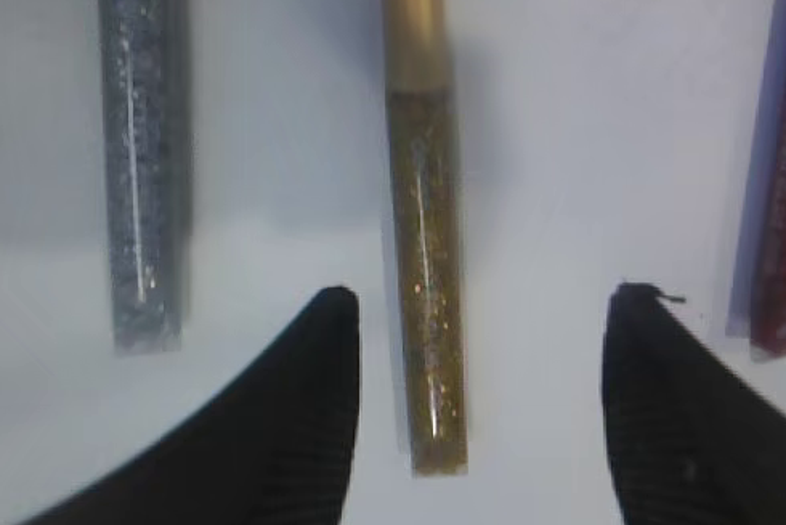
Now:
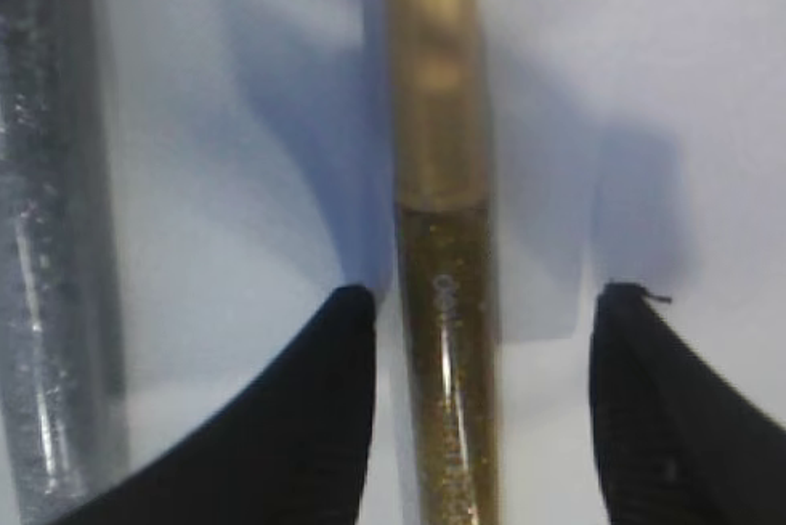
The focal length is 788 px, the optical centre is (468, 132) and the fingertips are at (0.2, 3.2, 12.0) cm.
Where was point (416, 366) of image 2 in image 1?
[399, 212]
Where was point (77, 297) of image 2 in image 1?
[168, 153]
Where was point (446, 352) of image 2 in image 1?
[421, 201]
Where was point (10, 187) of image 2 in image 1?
[133, 66]
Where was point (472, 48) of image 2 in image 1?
out of view
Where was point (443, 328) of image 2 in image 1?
[418, 179]
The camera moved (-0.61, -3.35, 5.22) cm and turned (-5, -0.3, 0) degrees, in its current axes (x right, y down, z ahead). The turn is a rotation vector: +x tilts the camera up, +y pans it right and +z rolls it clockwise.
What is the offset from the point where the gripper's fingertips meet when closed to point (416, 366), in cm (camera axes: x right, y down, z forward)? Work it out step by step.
Match in image 1: (399, 212)
Lens distortion: small
With the camera's turn undone = (399, 212) rotated by (5, 0.3, 0) degrees = (403, 143)
Disparity in y = 143 - 366 = -223 px
Pixels from centre = 143 - 132 = 11 px
Depth = (focal length * move down - pixels from centre * move ahead) / disparity = (788 * (-3.35) - 11 * 5.22) / (-223) = (-2639.8 - 57.42) / (-223) = -2697.22 / (-223) = 12.1 cm
Right of the camera = (x - centre x) * depth / focal length = (416 - 468) * 12.1 / 788 = -0.8 cm
Down from the camera = (y - centre y) * depth / focal length = (366 - 132) * 12.1 / 788 = 3.6 cm
Offset = (right, down, depth) - fingertips = (-0.8, 3.6, 12.1) - (0.2, 3.2, 12.0) = (-1.0, 0.4, 0.1) cm
Between the fingers? yes
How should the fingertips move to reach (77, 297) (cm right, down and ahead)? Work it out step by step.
Match in image 1: (168, 153)
Lens distortion: small
With the camera's turn undone = (168, 153) rotated by (5, 0.3, 0) degrees = (172, 84)
Disparity in y = 84 - 297 = -213 px
Pixels from centre = 84 - 132 = -48 px
Depth = (focal length * move down - pixels from centre * move ahead) / disparity = (788 * (-3.35) - (-48) * 5.22) / (-213) = (-2639.8 - (-250.56)) / (-213) = -2389.24 / (-213) = 11.2 cm
Right of the camera = (x - centre x) * depth / focal length = (77 - 468) * 11.2 / 788 = -5.6 cm
Down from the camera = (y - centre y) * depth / focal length = (297 - 132) * 11.2 / 788 = 2.3 cm
Offset = (right, down, depth) - fingertips = (-5.6, 2.3, 11.2) - (0.2, 3.2, 12.0) = (-5.8, -0.9, -0.8) cm
Between the fingers? no
